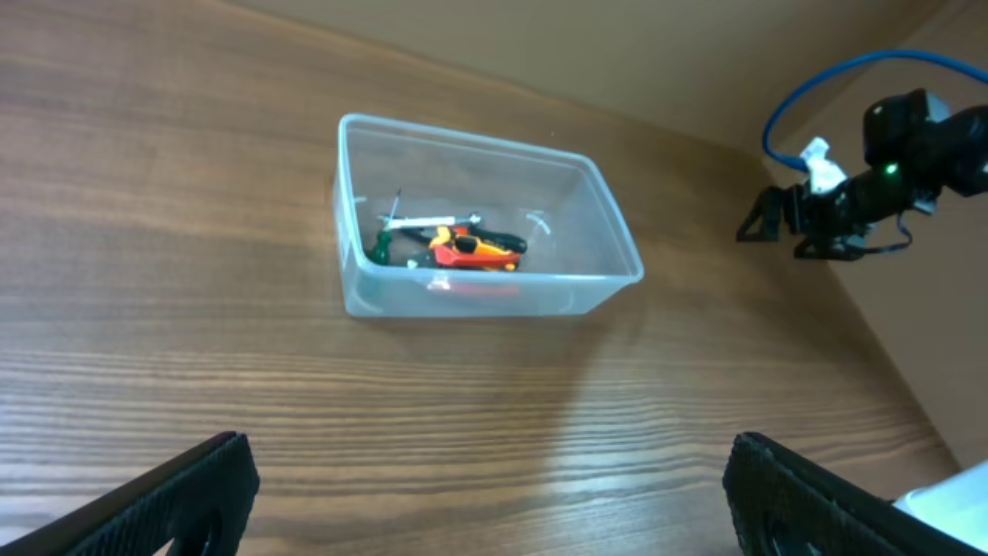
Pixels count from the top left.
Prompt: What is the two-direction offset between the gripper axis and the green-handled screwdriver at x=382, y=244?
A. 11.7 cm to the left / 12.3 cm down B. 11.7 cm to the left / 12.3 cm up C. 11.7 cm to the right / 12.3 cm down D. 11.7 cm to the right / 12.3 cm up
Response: A

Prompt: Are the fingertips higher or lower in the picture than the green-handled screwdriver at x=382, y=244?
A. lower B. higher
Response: A

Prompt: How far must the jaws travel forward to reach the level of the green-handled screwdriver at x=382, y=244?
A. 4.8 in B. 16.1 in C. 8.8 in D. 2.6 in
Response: B

